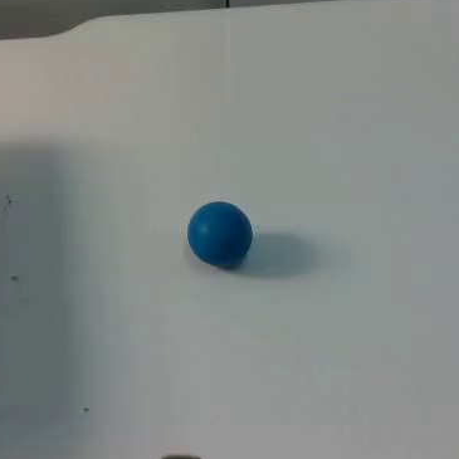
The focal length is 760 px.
Determine whether the ball is narrower than 8 centimetres. Write 1 for yes and 0 for no.

1

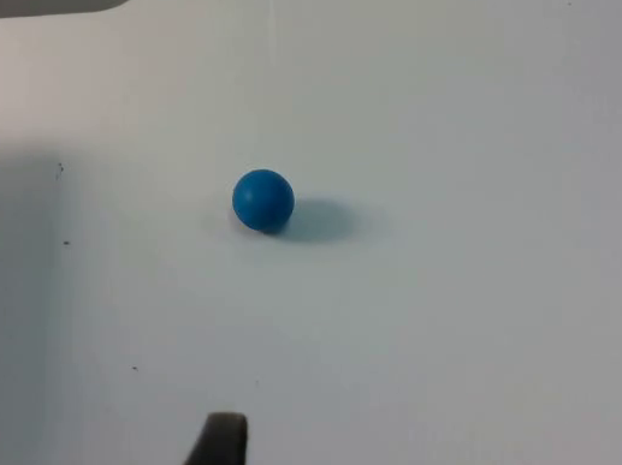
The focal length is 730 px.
Determine whether the small blue ball is narrower than 3 centimetres. Write 1 for yes and 0 for no.

0

